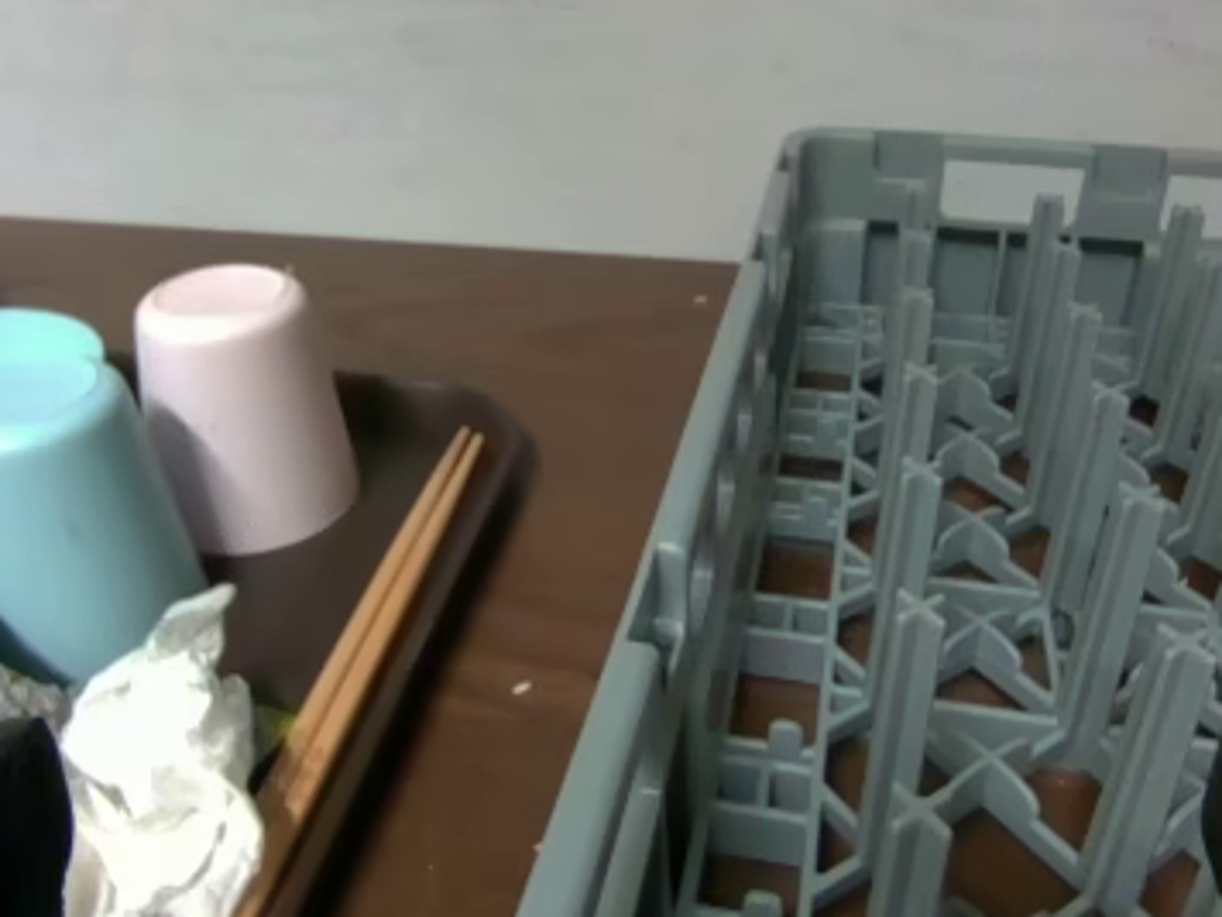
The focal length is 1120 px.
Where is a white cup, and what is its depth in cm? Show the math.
Position in the image: (252, 444)
Edge pixels: (205, 270), (278, 546)
Size in pixels = √((278 − 205)² + (546 − 270)²) = 285 px
Real size ≈ 9.8 cm
Depth = focal length × real size ÷ size in pixels = 1120 × 9.8 ÷ 285 = 38.5 cm
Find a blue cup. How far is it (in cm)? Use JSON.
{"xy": [53, 516], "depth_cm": 30.5}
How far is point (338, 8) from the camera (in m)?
0.587
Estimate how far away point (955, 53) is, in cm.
55.0
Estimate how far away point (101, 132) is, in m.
0.645
